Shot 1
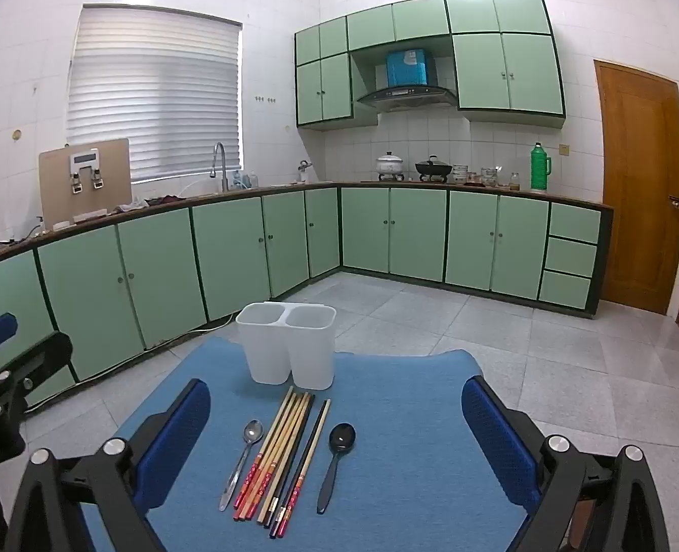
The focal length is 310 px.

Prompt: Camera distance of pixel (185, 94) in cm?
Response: From the viewpoint of this photo, pixel (185, 94) is 178.5 centimeters away.

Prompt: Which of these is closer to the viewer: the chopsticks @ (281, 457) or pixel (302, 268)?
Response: Looking at the chopsticks @ (281, 457) and pixel (302, 268), what sits nearer the lens is the chopsticks @ (281, 457).

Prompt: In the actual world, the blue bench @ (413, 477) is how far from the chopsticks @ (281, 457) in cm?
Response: A straight line from the blue bench @ (413, 477) to the chopsticks @ (281, 457) would be 16.7 centimeters long.

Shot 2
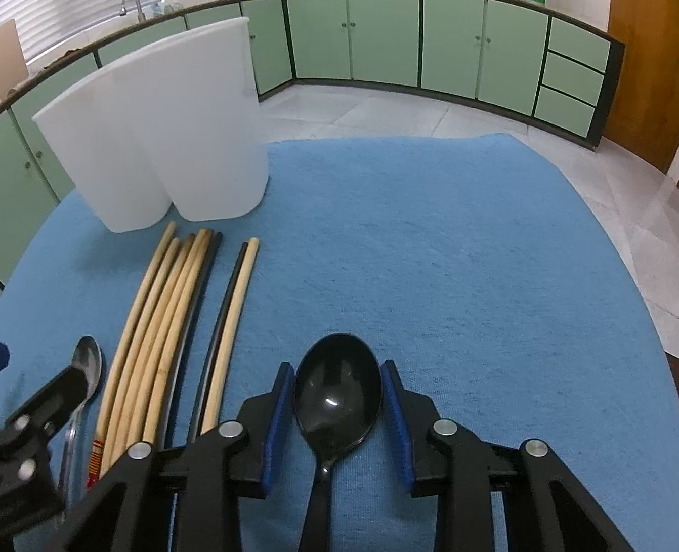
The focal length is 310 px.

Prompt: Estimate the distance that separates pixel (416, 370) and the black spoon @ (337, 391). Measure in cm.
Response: The segment joining pixel (416, 370) and the black spoon @ (337, 391) has a length of 4.4 centimeters.

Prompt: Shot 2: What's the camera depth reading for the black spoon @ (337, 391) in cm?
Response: The range from the camera to the black spoon @ (337, 391) is 10.3 centimeters.

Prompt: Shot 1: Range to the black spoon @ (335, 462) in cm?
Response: The black spoon @ (335, 462) is at a depth of 32.9 centimeters.

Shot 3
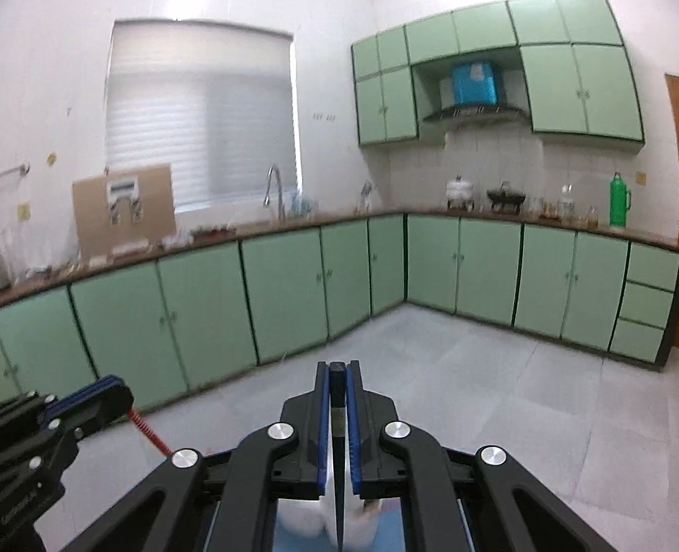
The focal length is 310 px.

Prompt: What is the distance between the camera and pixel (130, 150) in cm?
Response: Seen from the camera, pixel (130, 150) lies at a depth of 143.4 centimeters.

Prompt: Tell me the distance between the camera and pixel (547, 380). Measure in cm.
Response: Pixel (547, 380) sits 133.0 centimeters from the camera.

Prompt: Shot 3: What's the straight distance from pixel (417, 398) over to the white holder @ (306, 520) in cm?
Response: The segment joining pixel (417, 398) and the white holder @ (306, 520) has a length of 116.4 centimeters.

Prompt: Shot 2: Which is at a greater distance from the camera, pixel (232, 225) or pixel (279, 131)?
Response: Measured from the camera, the farther of pixel (232, 225) and pixel (279, 131) is pixel (279, 131).

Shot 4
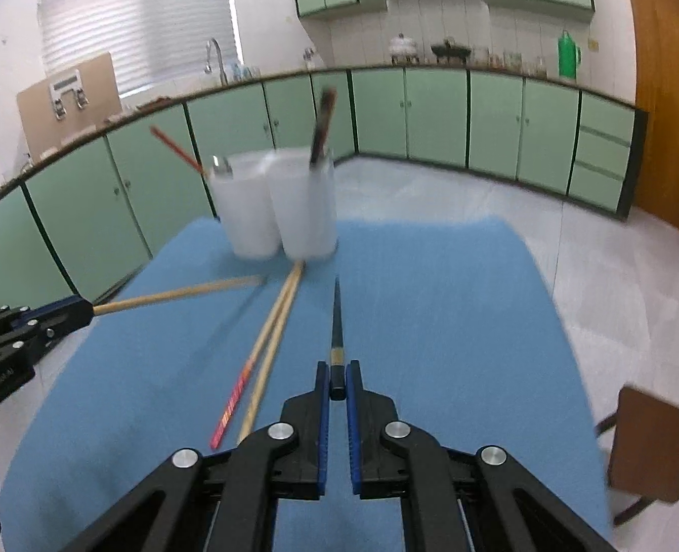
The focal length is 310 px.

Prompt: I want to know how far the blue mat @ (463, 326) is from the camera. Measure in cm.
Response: The z-distance from the camera to the blue mat @ (463, 326) is 27.7 centimeters.

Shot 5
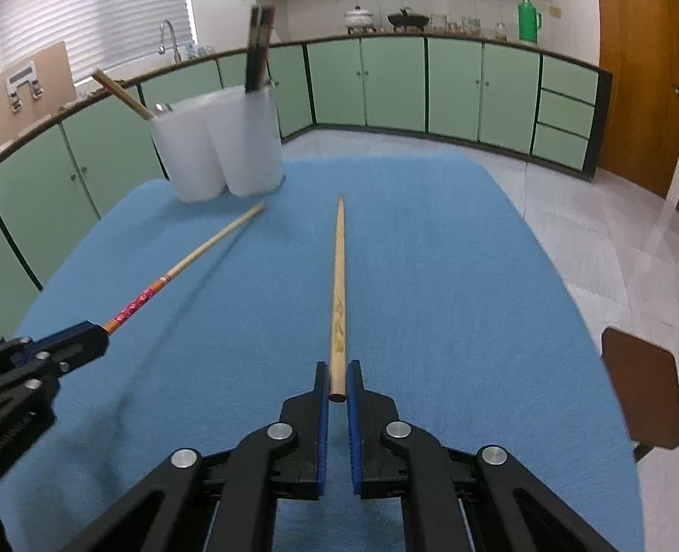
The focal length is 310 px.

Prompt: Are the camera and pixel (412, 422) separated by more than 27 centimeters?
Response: no

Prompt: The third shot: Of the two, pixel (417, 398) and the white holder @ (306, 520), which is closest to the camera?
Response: Between the white holder @ (306, 520) and pixel (417, 398), the nearer to the camera turns out to be the white holder @ (306, 520).

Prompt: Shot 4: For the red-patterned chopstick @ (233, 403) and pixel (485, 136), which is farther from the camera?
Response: Checking the red-patterned chopstick @ (233, 403) against pixel (485, 136), the farther from the camera turns out to be pixel (485, 136).

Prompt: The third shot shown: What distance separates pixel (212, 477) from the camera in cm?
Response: From the lens, pixel (212, 477) is about 6.0 centimeters away.

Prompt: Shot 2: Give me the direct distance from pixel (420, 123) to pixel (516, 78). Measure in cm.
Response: A straight line from pixel (420, 123) to pixel (516, 78) would be 71.6 centimeters long.

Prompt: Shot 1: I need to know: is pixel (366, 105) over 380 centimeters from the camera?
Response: no

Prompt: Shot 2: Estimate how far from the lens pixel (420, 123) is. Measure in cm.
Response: Looking through the camera, pixel (420, 123) is about 141.1 centimeters away.

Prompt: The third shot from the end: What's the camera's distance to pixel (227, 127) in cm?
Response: The z-distance from the camera to pixel (227, 127) is 184.4 centimeters.

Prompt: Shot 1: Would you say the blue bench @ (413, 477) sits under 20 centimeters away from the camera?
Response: no

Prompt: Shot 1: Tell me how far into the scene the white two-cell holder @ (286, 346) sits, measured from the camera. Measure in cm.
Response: In camera coordinates, the white two-cell holder @ (286, 346) has a depth of 46.2 centimeters.

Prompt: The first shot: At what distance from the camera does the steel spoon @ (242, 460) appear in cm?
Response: The steel spoon @ (242, 460) appears at a camera distance of 33.3 centimeters.

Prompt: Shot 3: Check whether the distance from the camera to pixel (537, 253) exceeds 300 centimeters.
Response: no

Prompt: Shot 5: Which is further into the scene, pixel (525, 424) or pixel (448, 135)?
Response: Given pixel (525, 424) and pixel (448, 135), the farther one from the lens is pixel (448, 135).

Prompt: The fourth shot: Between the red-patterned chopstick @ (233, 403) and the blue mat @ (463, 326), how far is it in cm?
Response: Taking depth into account, the blue mat @ (463, 326) and the red-patterned chopstick @ (233, 403) are 21.9 centimeters apart.

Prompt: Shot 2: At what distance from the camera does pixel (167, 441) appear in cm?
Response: Judging by eye, pixel (167, 441) is 11.0 centimeters from the camera.

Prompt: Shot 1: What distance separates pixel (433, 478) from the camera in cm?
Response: Along the camera's viewing axis, pixel (433, 478) is 30.1 centimeters out.

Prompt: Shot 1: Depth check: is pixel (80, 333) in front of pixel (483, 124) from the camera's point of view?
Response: yes

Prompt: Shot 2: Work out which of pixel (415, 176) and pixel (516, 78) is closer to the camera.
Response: From the camera's viewpoint, the closer of pixel (415, 176) and pixel (516, 78) is pixel (415, 176).

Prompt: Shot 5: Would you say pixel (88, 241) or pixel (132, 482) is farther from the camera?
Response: When pixel (88, 241) and pixel (132, 482) are compared by camera distance, the farther is pixel (88, 241).

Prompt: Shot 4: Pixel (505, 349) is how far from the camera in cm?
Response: Looking through the camera, pixel (505, 349) is about 24.8 centimeters away.

